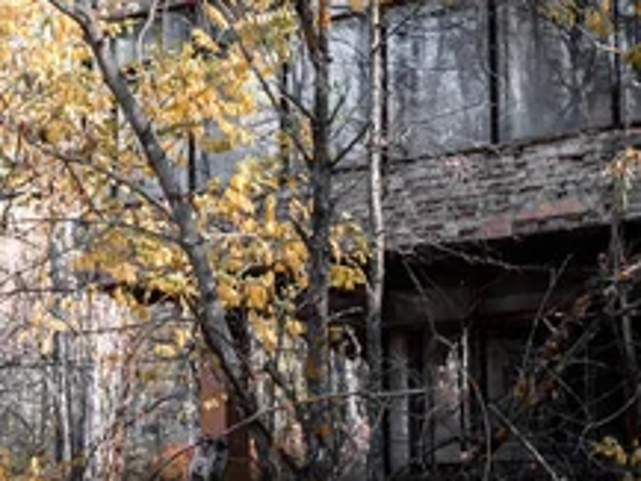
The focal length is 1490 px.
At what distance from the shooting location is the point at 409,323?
1619 centimetres

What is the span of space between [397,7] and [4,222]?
6.80m

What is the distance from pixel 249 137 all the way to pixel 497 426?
161 inches

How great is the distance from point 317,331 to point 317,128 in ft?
2.45

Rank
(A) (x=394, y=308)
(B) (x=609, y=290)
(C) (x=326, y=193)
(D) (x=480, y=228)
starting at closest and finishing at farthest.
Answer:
1. (B) (x=609, y=290)
2. (C) (x=326, y=193)
3. (D) (x=480, y=228)
4. (A) (x=394, y=308)

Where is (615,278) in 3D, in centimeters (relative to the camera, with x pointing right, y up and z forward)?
(92, -12, 462)

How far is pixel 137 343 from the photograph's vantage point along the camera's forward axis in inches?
357

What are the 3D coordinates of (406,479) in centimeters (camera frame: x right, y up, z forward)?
(85, -234, 1472)

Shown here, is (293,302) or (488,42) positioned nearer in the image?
(293,302)

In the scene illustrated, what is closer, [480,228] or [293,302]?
[293,302]

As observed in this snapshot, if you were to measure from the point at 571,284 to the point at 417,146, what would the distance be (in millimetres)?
2183

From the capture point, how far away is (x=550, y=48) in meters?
13.8

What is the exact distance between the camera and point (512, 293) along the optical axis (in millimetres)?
15377

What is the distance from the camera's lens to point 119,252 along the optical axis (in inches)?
340

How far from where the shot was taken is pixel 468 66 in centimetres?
1431

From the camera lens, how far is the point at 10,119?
7.99 m

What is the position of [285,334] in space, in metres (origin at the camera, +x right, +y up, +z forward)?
(-0.18, -0.49, 7.79)

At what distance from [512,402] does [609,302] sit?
0.46 meters

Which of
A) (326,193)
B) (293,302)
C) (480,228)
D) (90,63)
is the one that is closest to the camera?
(326,193)

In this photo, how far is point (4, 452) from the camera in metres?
9.25

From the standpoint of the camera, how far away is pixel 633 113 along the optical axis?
13.2 meters

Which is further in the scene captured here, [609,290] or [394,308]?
[394,308]

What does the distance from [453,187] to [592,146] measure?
152 centimetres
